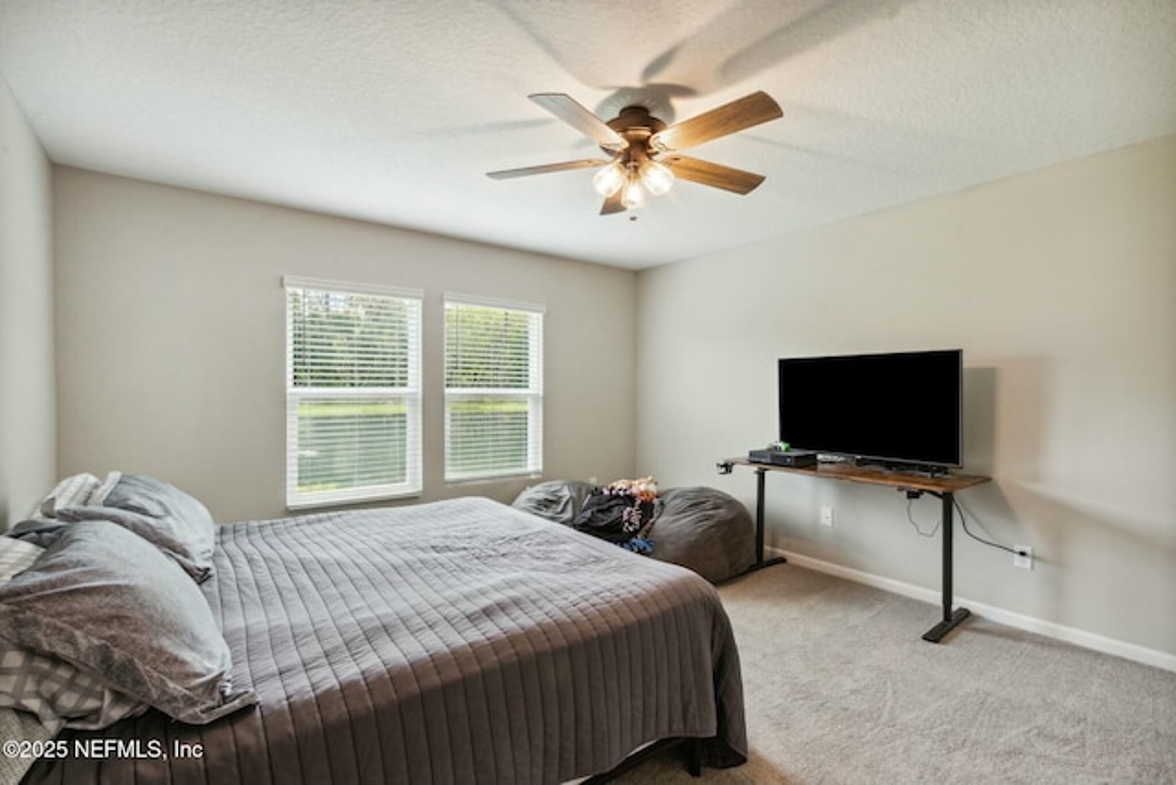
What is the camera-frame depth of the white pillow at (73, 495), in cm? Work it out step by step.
Edges: (37, 508), (101, 483)
Actual size across the line of sight ~ 25.1 cm
Apparent size = sqrt((101 - 37)**2 + (508 - 483)**2) = 69 px
Focal length ~ 540 px
Distance from the camera = focal length * actual size / apparent size = 540 * 25.1 / 69 = 196.4 cm
